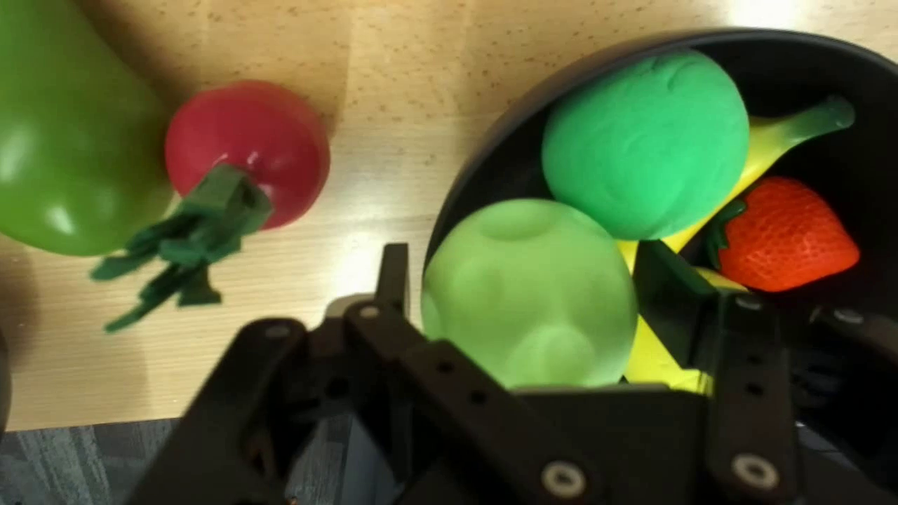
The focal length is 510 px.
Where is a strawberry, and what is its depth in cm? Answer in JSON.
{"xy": [788, 236], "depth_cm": 19.0}
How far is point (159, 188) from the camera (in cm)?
17.7
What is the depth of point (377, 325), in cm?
10.9
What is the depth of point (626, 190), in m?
0.150
